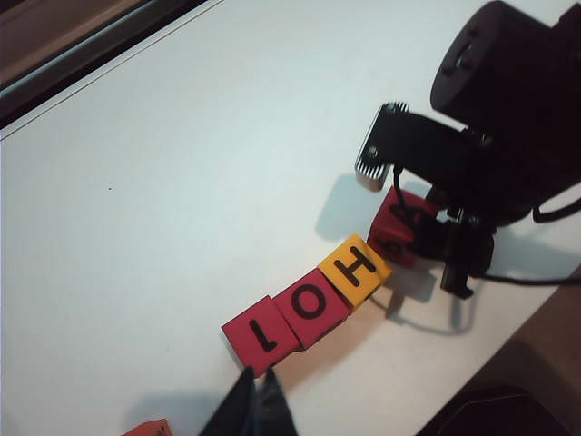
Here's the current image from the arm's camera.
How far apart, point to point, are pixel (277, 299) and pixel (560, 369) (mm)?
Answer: It's about 1035 mm.
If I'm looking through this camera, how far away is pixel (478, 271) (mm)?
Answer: 328 mm or so.
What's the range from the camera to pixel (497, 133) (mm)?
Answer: Pixel (497, 133) sits about 236 mm away.
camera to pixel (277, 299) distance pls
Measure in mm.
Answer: Roughly 379 mm.
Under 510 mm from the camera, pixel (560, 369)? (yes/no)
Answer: no
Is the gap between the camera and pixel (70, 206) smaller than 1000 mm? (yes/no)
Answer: yes
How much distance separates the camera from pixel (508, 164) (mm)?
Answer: It's 267 mm away.
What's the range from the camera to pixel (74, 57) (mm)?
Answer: Roughly 577 mm from the viewpoint.
